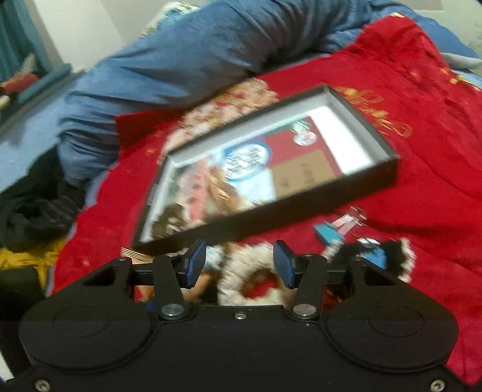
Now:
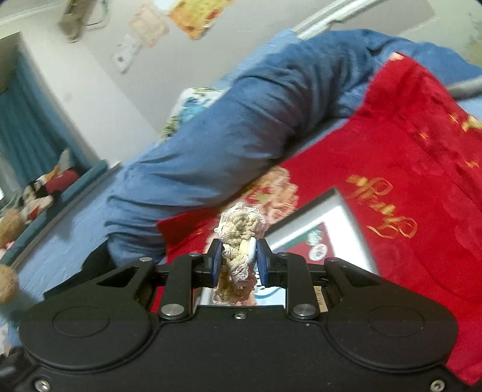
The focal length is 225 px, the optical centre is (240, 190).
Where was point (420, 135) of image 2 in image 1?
[410, 73]
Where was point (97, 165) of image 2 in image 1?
[60, 68]
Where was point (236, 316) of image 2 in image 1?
on the gripper
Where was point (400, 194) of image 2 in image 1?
[392, 106]
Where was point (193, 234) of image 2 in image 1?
[151, 136]
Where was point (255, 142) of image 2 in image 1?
[240, 48]
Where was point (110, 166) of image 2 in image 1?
[73, 71]
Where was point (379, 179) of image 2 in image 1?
[369, 91]
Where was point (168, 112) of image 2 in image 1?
[146, 22]
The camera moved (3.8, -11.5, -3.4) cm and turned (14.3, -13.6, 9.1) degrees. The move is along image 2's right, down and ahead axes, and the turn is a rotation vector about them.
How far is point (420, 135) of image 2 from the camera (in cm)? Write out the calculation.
In image 1: (410, 73)
Lens distortion: too large to triangulate
Estimated depth ≈ 31.4 cm
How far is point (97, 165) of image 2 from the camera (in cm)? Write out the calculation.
In image 1: (60, 68)
Lens distortion: too large to triangulate
Estimated depth ≈ 104.3 cm
